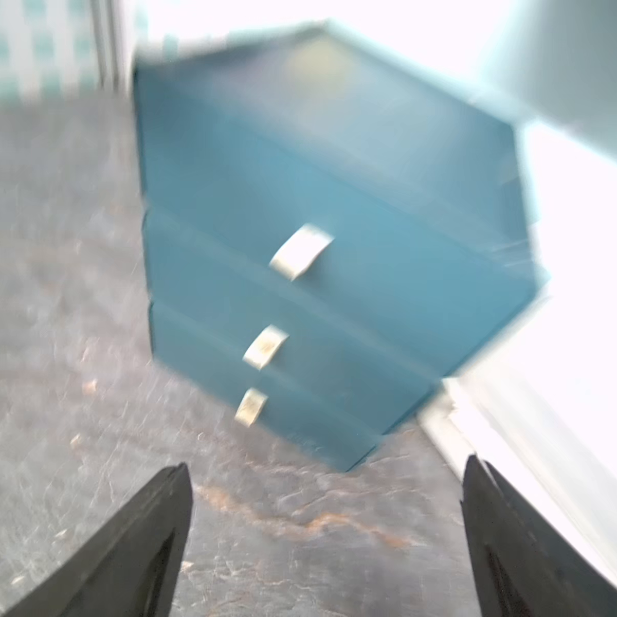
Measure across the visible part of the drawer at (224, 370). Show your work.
True size ≈ 18.5 cm
Opposite edges: (150, 324), (363, 457)
Size in pixels = √((363 − 150)² + (457 − 324)²) = 251 px
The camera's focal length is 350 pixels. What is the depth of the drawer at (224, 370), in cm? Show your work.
Depth = focal length × true size ÷ size in pixels = 350 × 18.5 ÷ 251 = 25.8 cm
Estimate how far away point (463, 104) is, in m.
0.258
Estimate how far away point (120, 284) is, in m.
0.338
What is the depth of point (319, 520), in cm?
26.2
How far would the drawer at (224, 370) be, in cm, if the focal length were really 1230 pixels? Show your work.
Depth = focal length × true size ÷ size in pixels = 1230 × 18.5 ÷ 251 = 90.7 cm
